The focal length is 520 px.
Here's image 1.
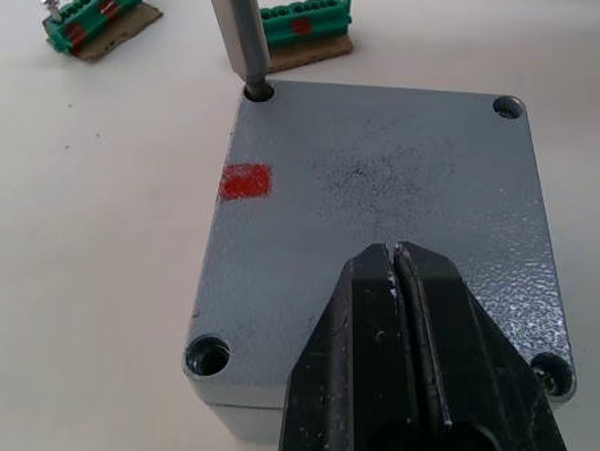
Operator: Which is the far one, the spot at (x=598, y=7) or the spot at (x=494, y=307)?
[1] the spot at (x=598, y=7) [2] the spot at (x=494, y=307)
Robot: 1
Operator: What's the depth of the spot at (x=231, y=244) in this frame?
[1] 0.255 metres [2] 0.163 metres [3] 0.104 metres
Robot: 3
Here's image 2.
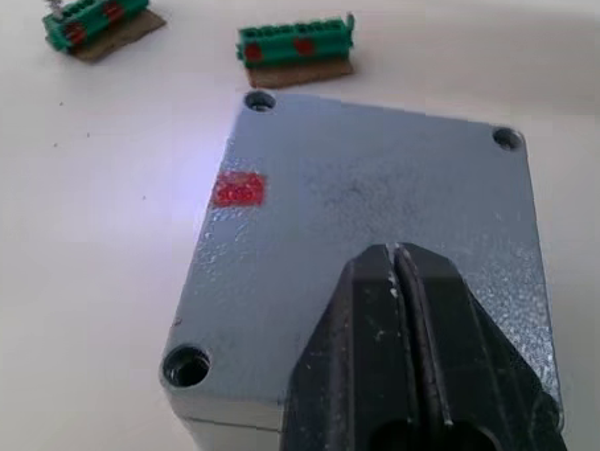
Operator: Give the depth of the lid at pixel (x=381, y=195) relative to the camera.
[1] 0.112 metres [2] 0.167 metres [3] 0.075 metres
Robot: 1
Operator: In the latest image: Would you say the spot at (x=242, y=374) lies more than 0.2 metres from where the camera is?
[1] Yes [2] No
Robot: 2
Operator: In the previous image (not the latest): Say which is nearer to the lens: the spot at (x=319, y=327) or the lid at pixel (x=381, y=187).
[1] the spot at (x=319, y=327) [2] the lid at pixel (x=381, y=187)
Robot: 1
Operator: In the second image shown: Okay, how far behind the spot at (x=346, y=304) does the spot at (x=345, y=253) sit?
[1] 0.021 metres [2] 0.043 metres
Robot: 1
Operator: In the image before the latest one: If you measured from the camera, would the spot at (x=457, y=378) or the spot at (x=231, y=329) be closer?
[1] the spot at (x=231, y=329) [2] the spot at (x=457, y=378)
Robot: 2
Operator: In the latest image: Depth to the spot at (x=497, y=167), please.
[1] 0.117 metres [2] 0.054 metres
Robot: 1
